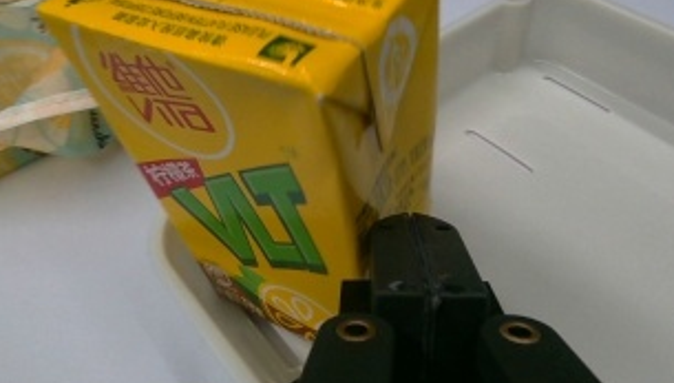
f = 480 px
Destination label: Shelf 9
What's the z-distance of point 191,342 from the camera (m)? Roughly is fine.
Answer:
Around 0.16 metres
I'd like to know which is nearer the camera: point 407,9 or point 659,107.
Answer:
Point 407,9
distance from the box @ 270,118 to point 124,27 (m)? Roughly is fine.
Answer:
Around 0.03 metres
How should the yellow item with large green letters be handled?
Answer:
Grip gently; avoid squeezing.
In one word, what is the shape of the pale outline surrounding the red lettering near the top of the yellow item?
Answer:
Oval
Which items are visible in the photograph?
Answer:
The photograph shows a yellow drink carton, a pale tray, part of a patterned package and a black gripper.
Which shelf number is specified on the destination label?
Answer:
The destination label specifies shelf 9.
